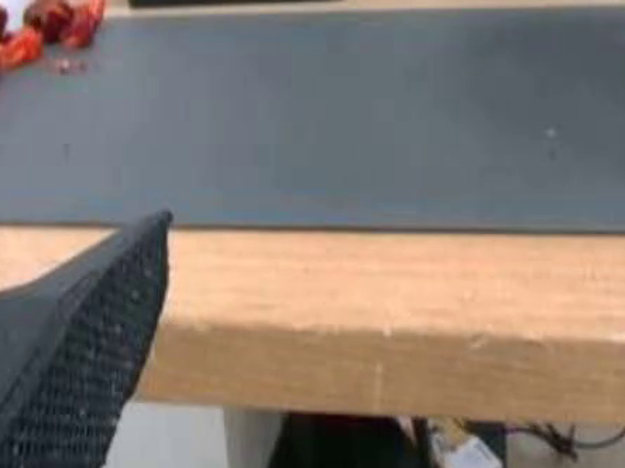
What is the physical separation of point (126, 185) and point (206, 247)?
68 millimetres

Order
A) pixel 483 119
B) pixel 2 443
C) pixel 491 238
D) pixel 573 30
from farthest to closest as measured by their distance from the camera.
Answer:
pixel 573 30, pixel 483 119, pixel 491 238, pixel 2 443

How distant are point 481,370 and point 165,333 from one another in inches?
3.50

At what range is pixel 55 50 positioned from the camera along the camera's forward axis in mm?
548

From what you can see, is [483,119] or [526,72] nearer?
[483,119]

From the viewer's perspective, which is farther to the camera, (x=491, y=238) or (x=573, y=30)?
(x=573, y=30)

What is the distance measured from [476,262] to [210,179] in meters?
0.123

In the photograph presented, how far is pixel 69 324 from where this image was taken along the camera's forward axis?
0.095m

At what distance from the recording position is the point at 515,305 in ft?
0.607

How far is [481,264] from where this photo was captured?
0.680 ft

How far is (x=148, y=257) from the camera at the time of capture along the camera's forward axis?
119 millimetres

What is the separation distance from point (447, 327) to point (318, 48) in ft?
1.079

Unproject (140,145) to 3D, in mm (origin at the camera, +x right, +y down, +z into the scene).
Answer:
(-79, -31, 330)

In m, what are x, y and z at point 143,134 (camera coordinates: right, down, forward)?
(-0.081, -0.037, 0.347)

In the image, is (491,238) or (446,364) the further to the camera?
(491,238)

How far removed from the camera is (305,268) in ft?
0.714

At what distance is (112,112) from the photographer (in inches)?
15.24

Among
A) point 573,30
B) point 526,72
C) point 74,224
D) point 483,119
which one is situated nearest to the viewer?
point 74,224

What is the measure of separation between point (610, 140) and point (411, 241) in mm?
116

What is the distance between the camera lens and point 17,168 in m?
0.318

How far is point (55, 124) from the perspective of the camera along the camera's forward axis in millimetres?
374

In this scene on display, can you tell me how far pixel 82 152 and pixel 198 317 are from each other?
155mm

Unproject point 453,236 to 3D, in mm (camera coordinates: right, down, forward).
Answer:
(48, 1, 226)
